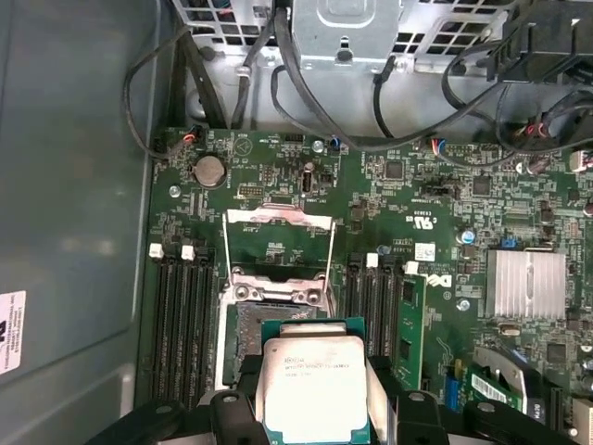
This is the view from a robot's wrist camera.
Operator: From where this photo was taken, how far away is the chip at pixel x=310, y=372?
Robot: Approximately 0.152 m
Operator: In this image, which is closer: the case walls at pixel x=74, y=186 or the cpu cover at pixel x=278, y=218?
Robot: The case walls
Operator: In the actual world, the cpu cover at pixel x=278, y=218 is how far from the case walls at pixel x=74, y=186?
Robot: Approximately 0.119 m
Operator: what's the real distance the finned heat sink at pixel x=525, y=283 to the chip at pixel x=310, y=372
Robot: Approximately 0.159 m
